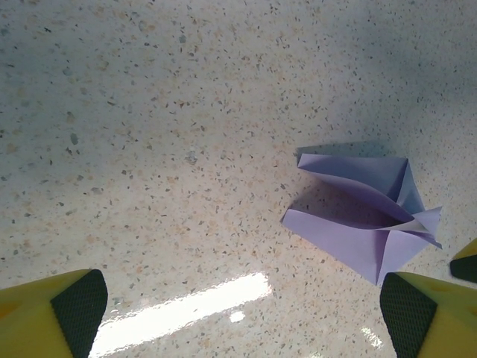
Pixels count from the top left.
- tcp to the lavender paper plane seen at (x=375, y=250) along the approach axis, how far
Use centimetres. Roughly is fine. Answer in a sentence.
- Along where the gripper points, the separation between its tips and the lavender paper plane seen at (x=375, y=250) is 13 centimetres.
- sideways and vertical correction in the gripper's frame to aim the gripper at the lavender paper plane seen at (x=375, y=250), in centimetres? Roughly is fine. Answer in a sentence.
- Aligning the claw with the lavender paper plane seen at (x=375, y=250) in the gripper's frame takes 12 centimetres to the right and 10 centimetres down.
